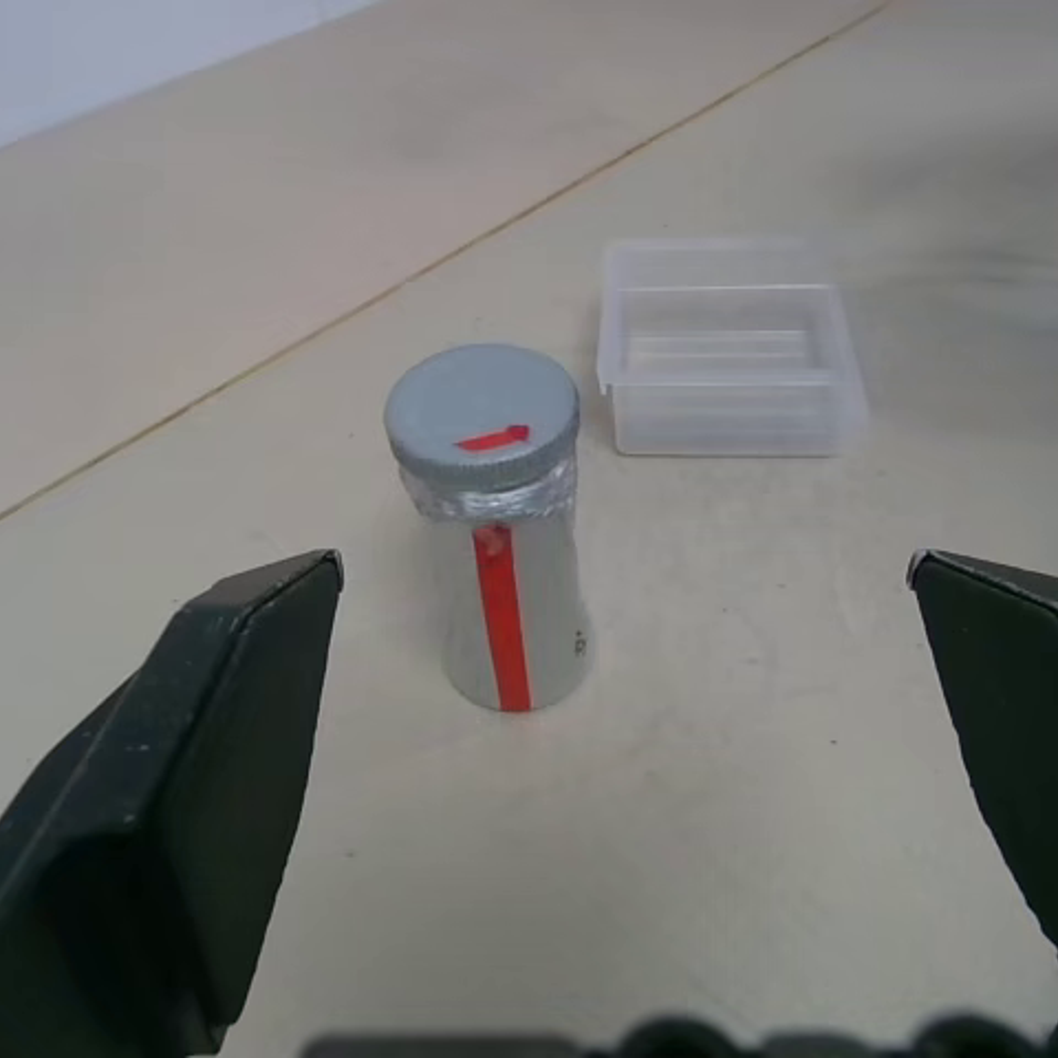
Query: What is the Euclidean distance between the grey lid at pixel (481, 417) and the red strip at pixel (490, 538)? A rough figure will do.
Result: 3 centimetres
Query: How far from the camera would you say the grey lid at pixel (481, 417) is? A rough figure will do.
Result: 20 centimetres
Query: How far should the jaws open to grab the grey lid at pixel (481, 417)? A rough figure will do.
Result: 5 centimetres
